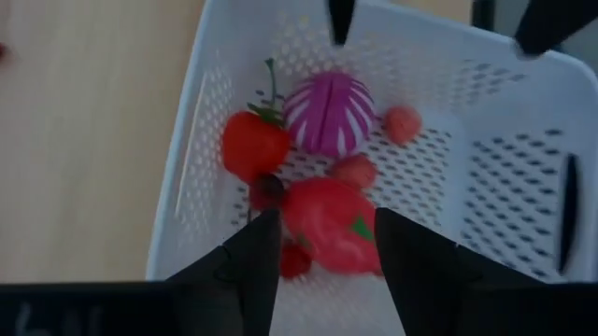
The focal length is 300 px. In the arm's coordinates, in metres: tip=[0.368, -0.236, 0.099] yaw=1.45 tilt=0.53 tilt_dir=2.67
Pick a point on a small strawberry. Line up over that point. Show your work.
Small strawberry: pixel (266, 188)
Spot straight below the gripper: (297, 221)
Error right in the image ≈ -0.016 m
Error up in the image ≈ 0.019 m
Image right, in the arm's axes = (cos(yaw), sin(yaw)) = (cos(1.45), sin(1.45)) = (0.121, 0.993)
Image up, in the arm's axes = (-sin(yaw), cos(yaw)) = (-0.993, 0.121)
Move = error right × image right + error up × image up = -0.016 × (0.121, 0.993) + 0.019 × (-0.993, 0.121) = (-0.021, -0.014) m
Target = tip + move = (0.368, -0.236) + (-0.021, -0.014) = (0.347, -0.250) m
Length of the move = √((-0.021)² + (-0.014)²) = 0.025 m
Lined up already (within 0.02 m)? 0.025 ≥ 0.02, so no
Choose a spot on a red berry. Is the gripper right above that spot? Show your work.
Red berry: pixel (295, 260)
Spot straight below the gripper: (297, 221)
Error right in the image ≈ 0.002 m
Error up in the image ≈ -0.024 m
Image right, in the arm's axes = (cos(yaw), sin(yaw)) = (cos(1.45), sin(1.45)) = (0.121, 0.993)
Image up, in the arm's axes = (-sin(yaw), cos(yaw)) = (-0.993, 0.121)
Move = error right × image right + error up × image up = 0.002 × (0.121, 0.993) + (-0.024) × (-0.993, 0.121) = (0.024, -0.001) m
Target = tip + move = (0.368, -0.236) + (0.024, -0.001) = (0.392, -0.237) m
Length of the move = √(0.024² + (-0.001)²) = 0.024 m
Lined up (within 0.02 m)? 0.024 ≥ 0.02, so no
